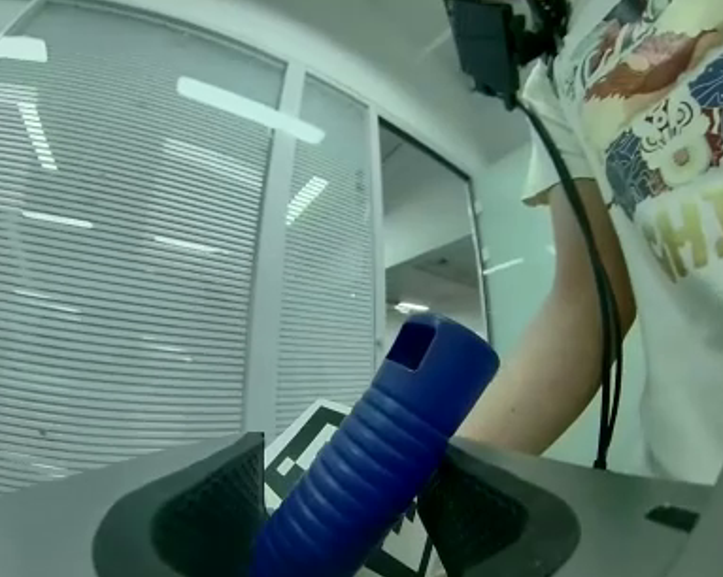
Which is further off, the surface at 359,193 or the surface at 242,319? Answer: the surface at 359,193
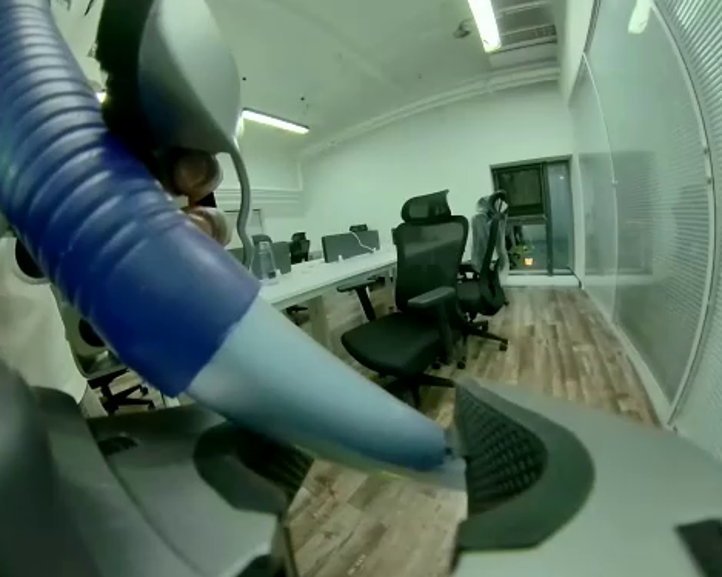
Which is further off, the surface at 317,85 or the surface at 381,382? Answer: the surface at 317,85
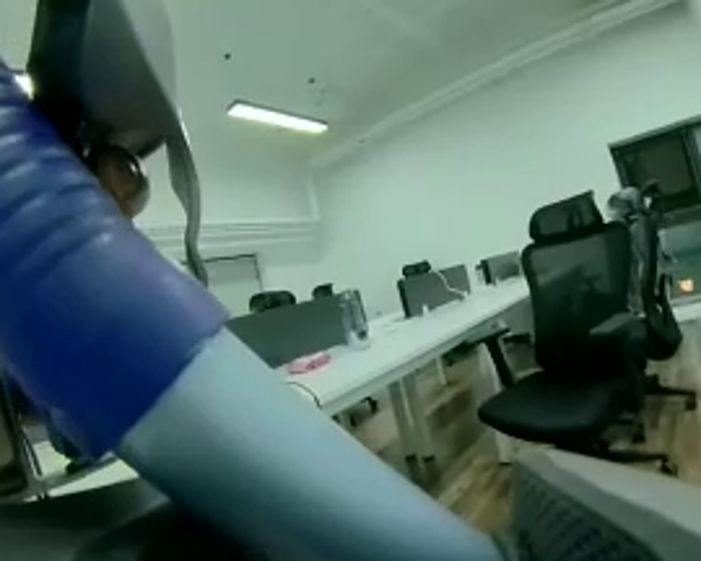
Which is further off, the surface at 271,128 or the surface at 471,9? Answer: the surface at 271,128
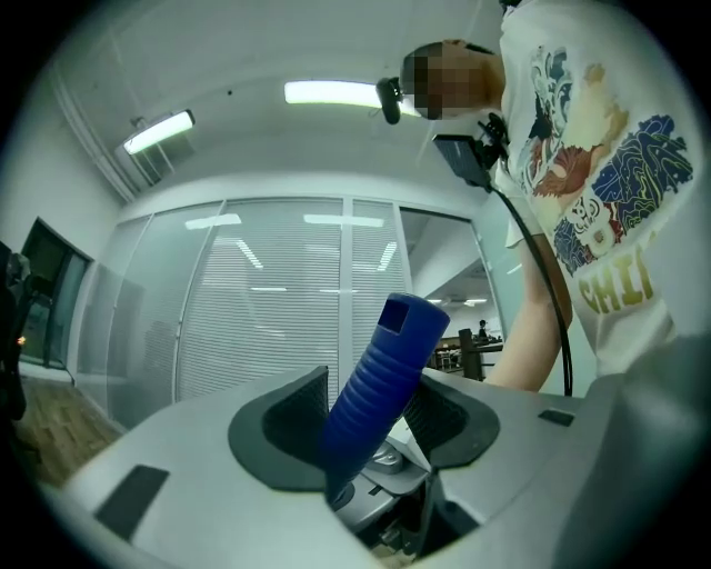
Which is further off, the surface at 234,322 or the surface at 508,303? Answer: the surface at 508,303
